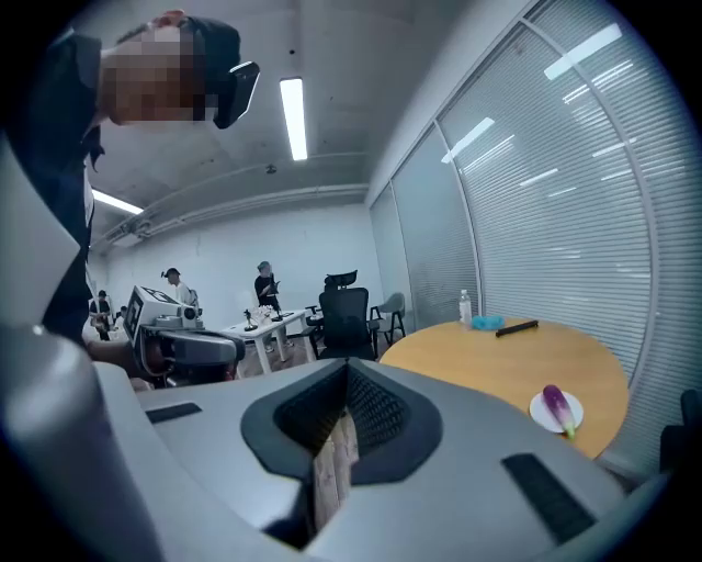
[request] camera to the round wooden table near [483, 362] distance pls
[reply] 0.50 m.
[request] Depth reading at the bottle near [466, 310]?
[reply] 0.81 m.
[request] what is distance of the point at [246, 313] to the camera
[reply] 1.42 m.
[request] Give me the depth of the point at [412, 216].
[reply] 1.82 m.
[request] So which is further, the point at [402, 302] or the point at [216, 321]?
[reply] The point at [216, 321].
